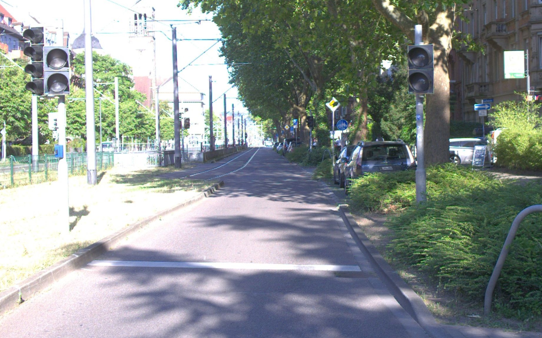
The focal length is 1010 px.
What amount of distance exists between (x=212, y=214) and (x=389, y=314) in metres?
10.5

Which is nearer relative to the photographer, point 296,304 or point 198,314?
point 198,314

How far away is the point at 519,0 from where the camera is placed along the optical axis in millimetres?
63004

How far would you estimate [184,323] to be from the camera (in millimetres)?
8478

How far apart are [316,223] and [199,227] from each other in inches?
94.9

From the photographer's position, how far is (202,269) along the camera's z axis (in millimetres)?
11707

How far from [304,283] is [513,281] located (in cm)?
259

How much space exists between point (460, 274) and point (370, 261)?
3.16m

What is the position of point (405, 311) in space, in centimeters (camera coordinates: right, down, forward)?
(122, 129, 919)

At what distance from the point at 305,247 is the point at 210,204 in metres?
8.23

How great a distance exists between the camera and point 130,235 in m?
14.9

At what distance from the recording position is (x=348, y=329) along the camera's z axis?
8.22 metres

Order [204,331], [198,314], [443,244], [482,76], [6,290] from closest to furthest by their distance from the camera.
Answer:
[204,331]
[198,314]
[6,290]
[443,244]
[482,76]

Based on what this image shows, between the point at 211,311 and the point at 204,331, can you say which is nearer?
the point at 204,331

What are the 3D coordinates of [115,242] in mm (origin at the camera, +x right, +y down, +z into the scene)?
(-2134, 1004, 13916)

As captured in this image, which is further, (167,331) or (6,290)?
(6,290)

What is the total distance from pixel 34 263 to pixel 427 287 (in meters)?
4.28

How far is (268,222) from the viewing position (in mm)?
17761

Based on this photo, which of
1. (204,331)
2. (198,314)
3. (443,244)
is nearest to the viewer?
(204,331)

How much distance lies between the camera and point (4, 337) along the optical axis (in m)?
7.73

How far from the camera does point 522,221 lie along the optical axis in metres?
10.1

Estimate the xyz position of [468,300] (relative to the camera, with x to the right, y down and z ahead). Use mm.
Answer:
(1888, 1246, 9648)

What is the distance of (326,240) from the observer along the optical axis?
15285 millimetres
